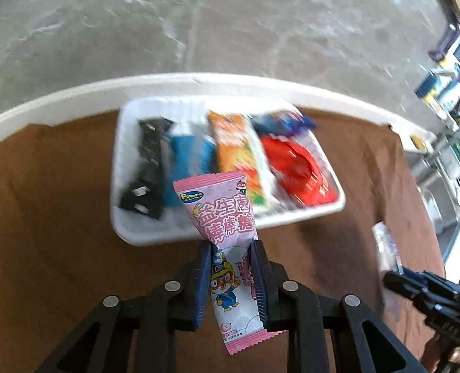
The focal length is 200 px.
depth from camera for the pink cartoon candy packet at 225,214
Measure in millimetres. Roughly 120 millimetres.
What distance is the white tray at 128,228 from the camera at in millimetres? Roughly 187 millimetres.
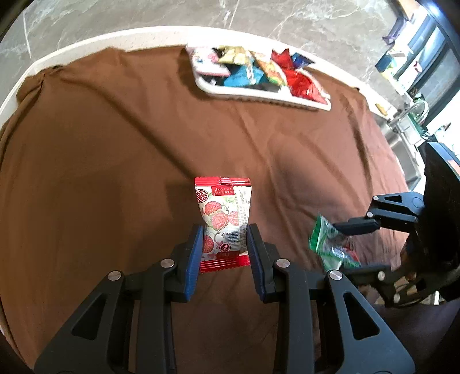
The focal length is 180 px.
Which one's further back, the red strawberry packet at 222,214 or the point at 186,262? The red strawberry packet at 222,214.
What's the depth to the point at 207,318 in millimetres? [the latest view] Roughly 148 millimetres.
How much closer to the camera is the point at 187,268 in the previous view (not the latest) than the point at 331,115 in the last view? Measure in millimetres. 274 millimetres.
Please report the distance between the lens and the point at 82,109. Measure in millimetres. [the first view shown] Roughly 245 millimetres.
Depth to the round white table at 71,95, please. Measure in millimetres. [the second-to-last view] Roughly 215 millimetres.
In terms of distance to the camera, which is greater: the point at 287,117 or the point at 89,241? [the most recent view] The point at 287,117.
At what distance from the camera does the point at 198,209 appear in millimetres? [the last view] Roughly 191 millimetres.
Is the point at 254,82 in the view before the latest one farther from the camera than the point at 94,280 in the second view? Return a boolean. True
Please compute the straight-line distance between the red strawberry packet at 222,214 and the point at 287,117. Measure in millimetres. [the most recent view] Roughly 260 millimetres.
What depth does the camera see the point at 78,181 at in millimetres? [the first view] Roughly 216 millimetres.
